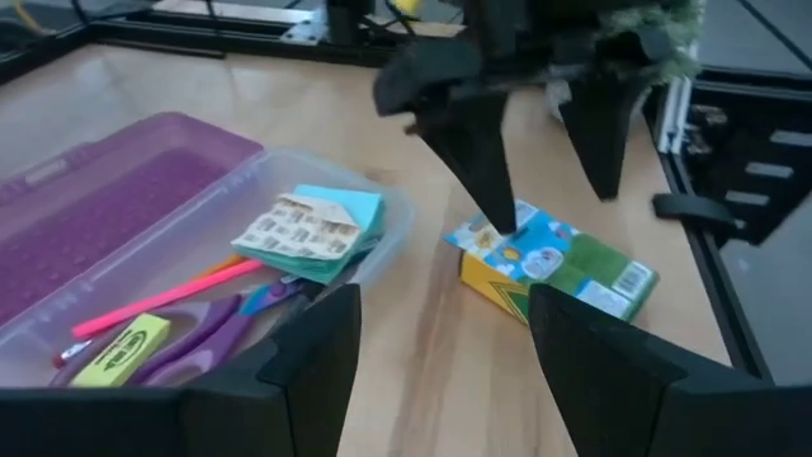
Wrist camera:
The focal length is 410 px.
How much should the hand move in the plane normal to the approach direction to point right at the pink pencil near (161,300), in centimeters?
The gripper should go 15.9 centimeters to the left and 6.6 centimeters down.
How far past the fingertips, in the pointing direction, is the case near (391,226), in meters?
About 0.163 meters along the axis.
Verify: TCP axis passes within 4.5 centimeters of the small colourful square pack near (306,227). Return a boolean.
False
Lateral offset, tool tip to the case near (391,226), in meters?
Roughly 0.023 meters to the left.
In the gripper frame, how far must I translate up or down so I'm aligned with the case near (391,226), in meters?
The up/down offset of the case near (391,226) from the tool axis, in the gripper's own frame, is 0.035 meters down.
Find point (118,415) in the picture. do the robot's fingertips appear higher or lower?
In the picture, the robot's fingertips appear higher than point (118,415).
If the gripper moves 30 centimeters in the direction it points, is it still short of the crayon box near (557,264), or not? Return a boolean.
False
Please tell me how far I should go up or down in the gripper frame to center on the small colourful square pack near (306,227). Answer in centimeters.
You'd move 3.4 centimeters down.
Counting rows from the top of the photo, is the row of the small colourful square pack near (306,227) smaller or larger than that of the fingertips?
The row number is smaller for the small colourful square pack near (306,227).
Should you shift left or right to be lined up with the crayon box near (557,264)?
Pretty sure it's right.
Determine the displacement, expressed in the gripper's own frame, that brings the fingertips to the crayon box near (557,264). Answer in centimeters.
Measured from the fingertips in gripper coordinates, the crayon box near (557,264) lies 7.9 centimeters to the right, 4.8 centimeters down and 13.0 centimeters forward.
